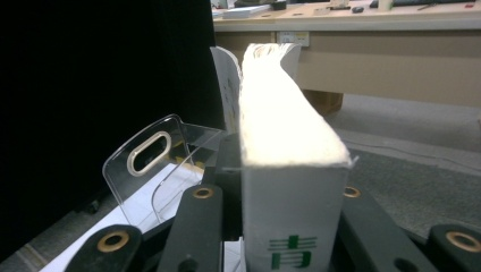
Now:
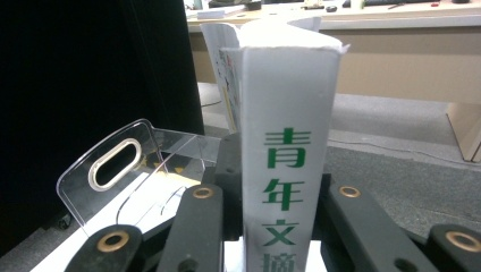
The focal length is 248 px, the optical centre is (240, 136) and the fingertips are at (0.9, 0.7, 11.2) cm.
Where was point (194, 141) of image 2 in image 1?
[218, 136]
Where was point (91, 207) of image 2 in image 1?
[125, 191]
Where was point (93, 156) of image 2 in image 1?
[131, 146]
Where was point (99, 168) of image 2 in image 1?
[136, 156]
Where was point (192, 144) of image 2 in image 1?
[215, 139]
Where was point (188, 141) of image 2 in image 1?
[213, 136]
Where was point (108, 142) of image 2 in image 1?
[144, 133]
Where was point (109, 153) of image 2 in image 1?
[144, 143]
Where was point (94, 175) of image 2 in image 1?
[132, 161]
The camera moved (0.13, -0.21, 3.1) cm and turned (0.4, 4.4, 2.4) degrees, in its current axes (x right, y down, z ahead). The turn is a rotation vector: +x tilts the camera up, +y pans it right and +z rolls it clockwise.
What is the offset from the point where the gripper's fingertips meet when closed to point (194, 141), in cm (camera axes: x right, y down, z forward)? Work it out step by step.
In image 1: (218, 136)
Lens distortion: small
With the camera's turn undone = (218, 136) rotated by (-0.4, -4.4, -2.4) degrees = (199, 139)
Shift in x = 199 - 194 = 5 px, too small to triangulate
Depth ≈ 32.8 cm
Right of the camera = (x - centre x) * depth / focal length = (194 - 240) * 32.8 / 248 = -6.1 cm
Down from the camera = (y - centre y) * depth / focal length = (141 - 136) * 32.8 / 248 = 0.7 cm
Offset = (right, down, depth) - fingertips = (-6.1, 0.7, 32.8) - (0.9, 0.7, 11.2) = (-7.0, 0.0, 21.6) cm
Between the fingers? no
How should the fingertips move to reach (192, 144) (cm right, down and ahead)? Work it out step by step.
In image 1: (215, 139)
Lens distortion: small
With the camera's turn undone = (215, 139) rotated by (-0.4, -4.4, -2.4) degrees = (196, 142)
Shift in x = 196 - 192 = 4 px, too small to triangulate
Depth ≈ 33.2 cm
Right of the camera = (x - centre x) * depth / focal length = (192 - 240) * 33.2 / 248 = -6.4 cm
Down from the camera = (y - centre y) * depth / focal length = (144 - 136) * 33.2 / 248 = 1.1 cm
Offset = (right, down, depth) - fingertips = (-6.4, 1.1, 33.2) - (0.9, 0.7, 11.2) = (-7.3, 0.4, 22.0) cm
Between the fingers? no
